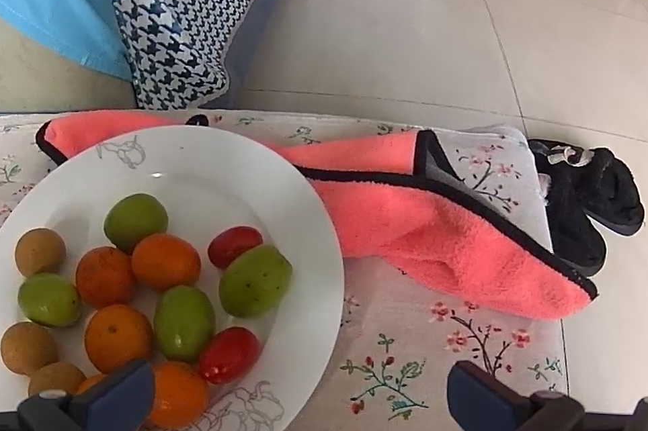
If a crop mistakenly cut the part of the white plate at 215,180 out of the photo, which half was kept, right or left?
right
If you pull the white plate at 215,180 toward the centre of the photo, on which side of it are you, right or left?
right
